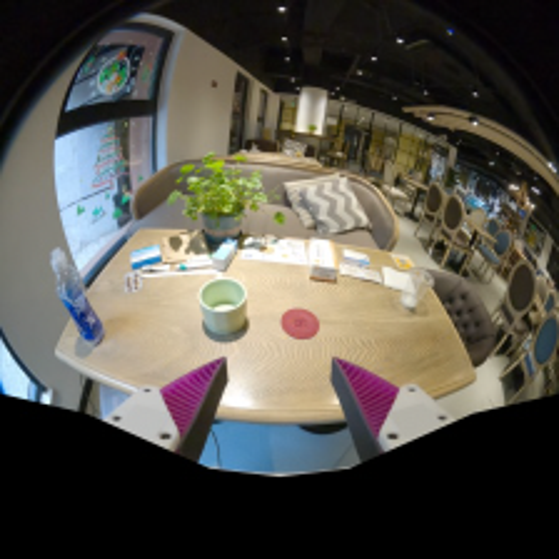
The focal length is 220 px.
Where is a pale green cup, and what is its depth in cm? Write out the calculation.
Pixel: (223, 300)
Opposite edges: (223, 278), (223, 333)
Size in pixels = 333 - 278 = 55 px
Physical size ≈ 12.2 cm
Distance = focal length * physical size / size in pixels = 220 * 12.2 / 55 = 48.8 cm
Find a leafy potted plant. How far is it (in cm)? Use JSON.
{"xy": [223, 195], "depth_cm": 60.0}
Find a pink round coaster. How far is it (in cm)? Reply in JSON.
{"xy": [298, 323], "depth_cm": 50.4}
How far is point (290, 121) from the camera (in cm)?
507.5
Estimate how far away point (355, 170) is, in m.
5.524
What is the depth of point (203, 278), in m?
0.586
